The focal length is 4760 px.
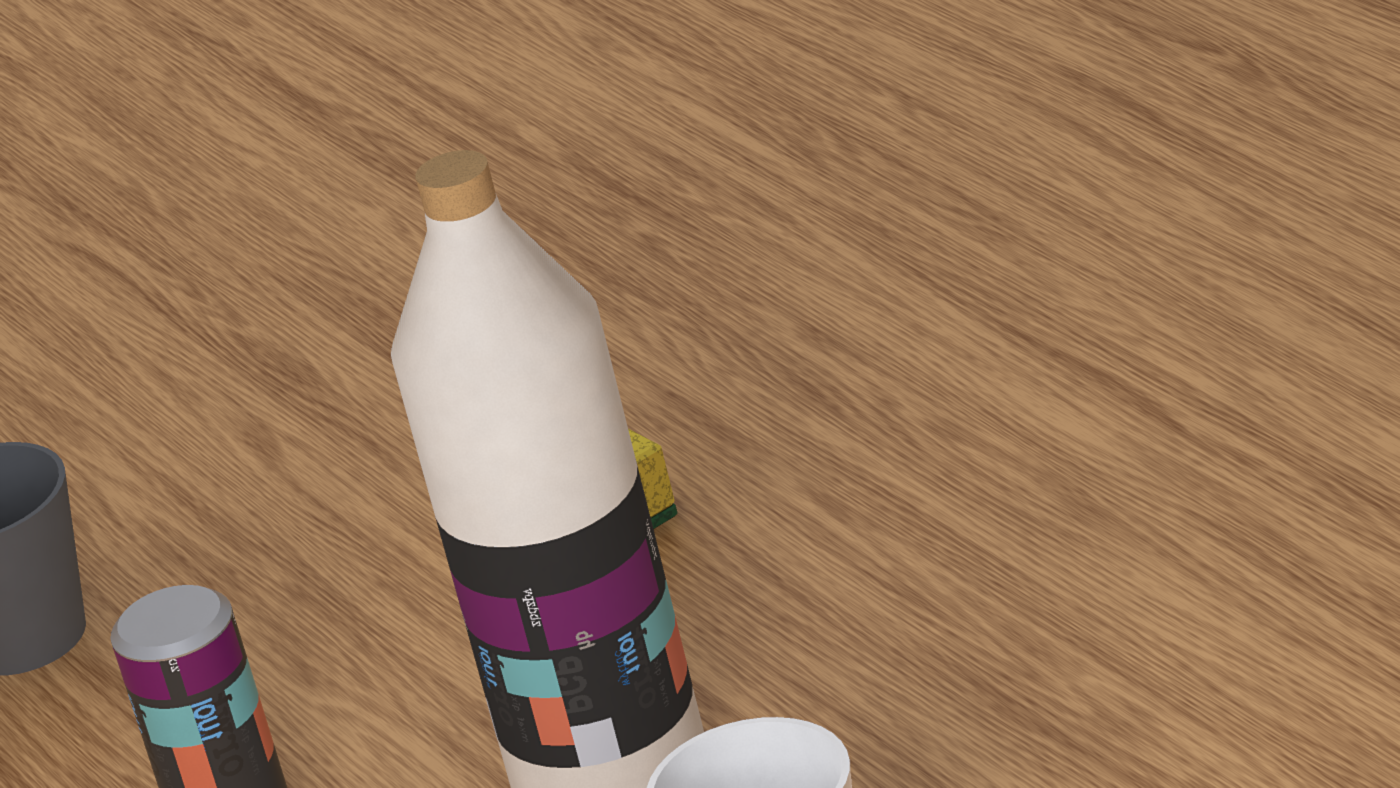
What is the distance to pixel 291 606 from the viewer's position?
2260 mm

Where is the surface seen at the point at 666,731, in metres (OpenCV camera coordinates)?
(-0.014, 0.144, 2.037)

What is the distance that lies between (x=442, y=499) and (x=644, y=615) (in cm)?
10.2

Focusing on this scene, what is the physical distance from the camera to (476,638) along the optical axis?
79.50 inches

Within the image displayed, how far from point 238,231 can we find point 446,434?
2.190 ft

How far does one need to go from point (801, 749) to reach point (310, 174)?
31.85 inches

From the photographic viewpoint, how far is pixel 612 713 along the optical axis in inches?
79.43

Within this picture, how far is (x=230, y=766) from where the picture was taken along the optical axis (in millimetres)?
2032

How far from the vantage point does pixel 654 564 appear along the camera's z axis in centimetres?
201.5

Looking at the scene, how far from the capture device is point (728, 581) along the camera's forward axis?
220.1 cm

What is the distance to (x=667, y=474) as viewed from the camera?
2.246 m

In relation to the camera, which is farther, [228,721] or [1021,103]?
[1021,103]

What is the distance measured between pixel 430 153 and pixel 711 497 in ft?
1.414

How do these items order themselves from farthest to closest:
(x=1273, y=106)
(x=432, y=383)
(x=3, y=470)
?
(x=1273, y=106) → (x=3, y=470) → (x=432, y=383)

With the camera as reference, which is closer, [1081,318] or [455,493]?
[455,493]

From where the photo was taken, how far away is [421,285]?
76.45 inches

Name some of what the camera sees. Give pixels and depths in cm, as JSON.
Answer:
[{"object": "bottle", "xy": [538, 497], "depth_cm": 195.9}]

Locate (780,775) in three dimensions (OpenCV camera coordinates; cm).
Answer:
(3.3, 15.4, 192.3)
